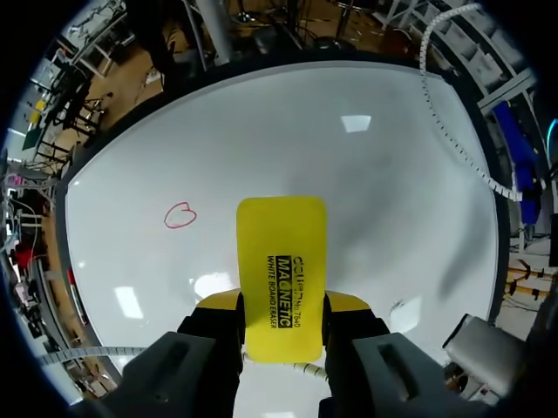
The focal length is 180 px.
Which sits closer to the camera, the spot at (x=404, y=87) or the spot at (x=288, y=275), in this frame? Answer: spot at (x=288, y=275)
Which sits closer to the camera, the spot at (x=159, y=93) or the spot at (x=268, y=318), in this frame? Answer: spot at (x=268, y=318)
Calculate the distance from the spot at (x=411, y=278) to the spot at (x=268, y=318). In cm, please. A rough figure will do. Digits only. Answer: 18
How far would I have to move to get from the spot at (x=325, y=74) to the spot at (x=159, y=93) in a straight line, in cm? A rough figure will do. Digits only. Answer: 25
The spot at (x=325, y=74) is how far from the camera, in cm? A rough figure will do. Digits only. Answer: 18
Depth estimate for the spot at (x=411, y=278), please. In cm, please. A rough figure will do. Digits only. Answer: 17
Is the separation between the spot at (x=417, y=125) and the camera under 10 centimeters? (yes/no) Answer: no
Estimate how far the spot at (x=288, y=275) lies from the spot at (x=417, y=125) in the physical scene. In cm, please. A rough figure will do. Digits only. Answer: 25
